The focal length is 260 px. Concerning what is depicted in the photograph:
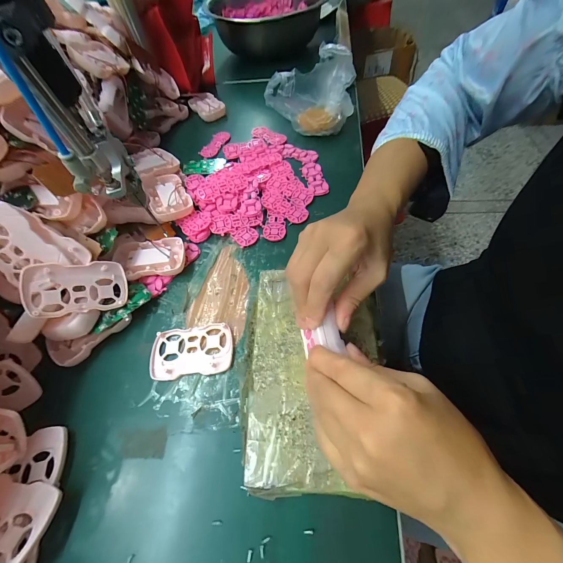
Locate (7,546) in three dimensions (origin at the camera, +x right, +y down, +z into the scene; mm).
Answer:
(-208, 201, 199)

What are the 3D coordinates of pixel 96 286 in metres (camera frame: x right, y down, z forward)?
(-0.205, 0.006, 0.290)

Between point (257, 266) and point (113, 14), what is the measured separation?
0.480 m

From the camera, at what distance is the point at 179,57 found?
51.8cm

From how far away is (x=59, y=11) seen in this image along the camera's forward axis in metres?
0.379

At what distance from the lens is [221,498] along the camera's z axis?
0.220m

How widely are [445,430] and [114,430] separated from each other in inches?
11.20

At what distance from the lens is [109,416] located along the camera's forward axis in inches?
10.42

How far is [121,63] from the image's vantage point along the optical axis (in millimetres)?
423

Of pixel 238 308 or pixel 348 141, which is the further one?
pixel 348 141

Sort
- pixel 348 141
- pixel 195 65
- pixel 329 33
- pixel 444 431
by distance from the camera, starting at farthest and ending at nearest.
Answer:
pixel 329 33 > pixel 195 65 > pixel 348 141 > pixel 444 431

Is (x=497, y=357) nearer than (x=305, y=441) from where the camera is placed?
No

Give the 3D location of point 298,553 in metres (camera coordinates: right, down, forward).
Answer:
(0.013, 0.205, 0.198)

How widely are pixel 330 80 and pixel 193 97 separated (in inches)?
11.23

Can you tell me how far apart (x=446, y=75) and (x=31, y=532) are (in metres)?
0.545

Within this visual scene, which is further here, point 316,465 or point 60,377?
point 60,377

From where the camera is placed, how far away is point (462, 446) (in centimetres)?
13.5

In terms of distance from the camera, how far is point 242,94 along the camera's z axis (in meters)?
0.631

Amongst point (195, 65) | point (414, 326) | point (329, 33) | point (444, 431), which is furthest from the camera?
point (329, 33)

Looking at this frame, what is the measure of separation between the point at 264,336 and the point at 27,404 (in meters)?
0.257

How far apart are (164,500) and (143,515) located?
0.019 metres

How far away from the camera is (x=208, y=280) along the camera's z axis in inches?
13.38

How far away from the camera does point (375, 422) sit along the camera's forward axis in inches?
5.40
